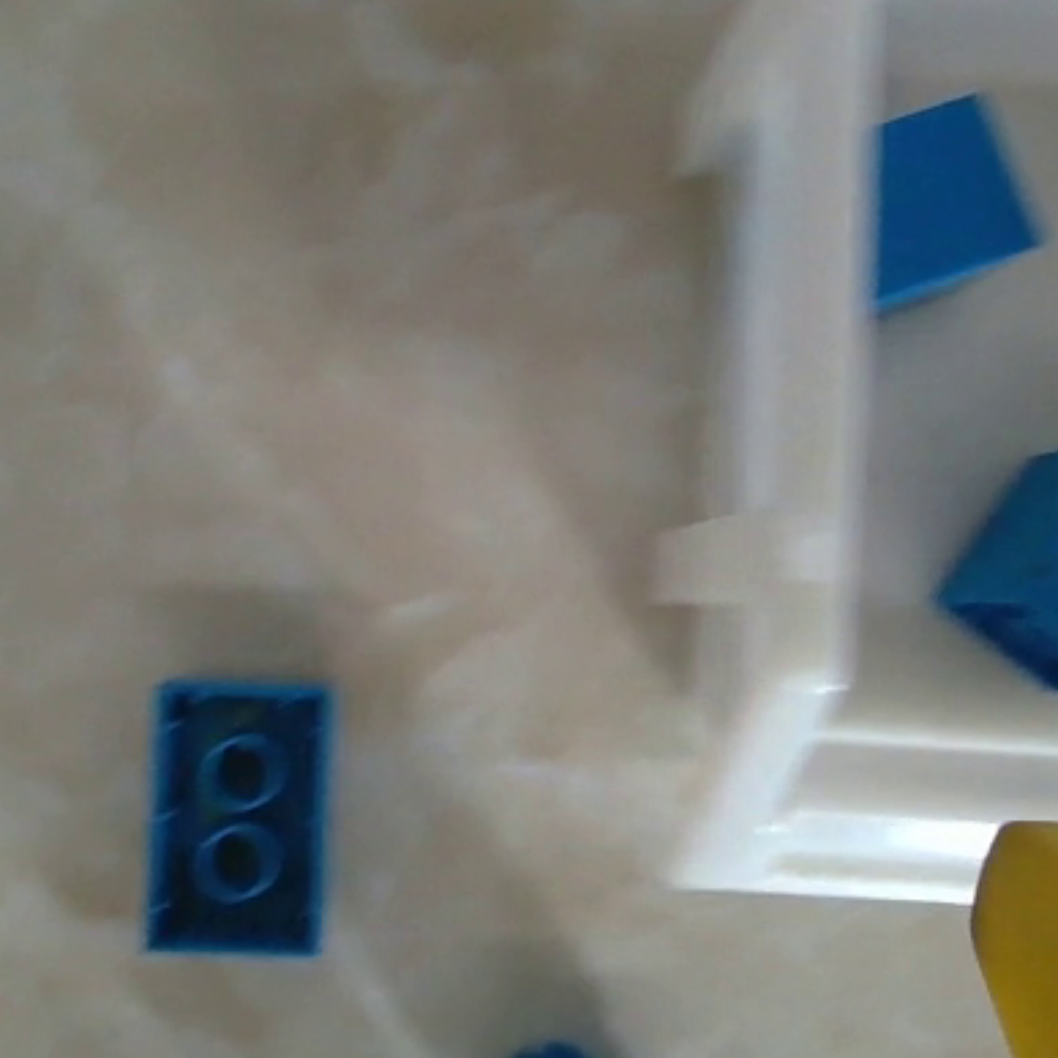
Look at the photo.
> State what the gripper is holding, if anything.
nothing visible
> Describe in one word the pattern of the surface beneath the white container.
marbled
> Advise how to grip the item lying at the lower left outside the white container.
grasp it by opposite long sides
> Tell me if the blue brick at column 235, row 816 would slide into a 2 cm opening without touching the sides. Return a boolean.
False
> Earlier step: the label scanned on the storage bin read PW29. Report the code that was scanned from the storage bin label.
PW29
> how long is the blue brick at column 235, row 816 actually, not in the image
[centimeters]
4.8
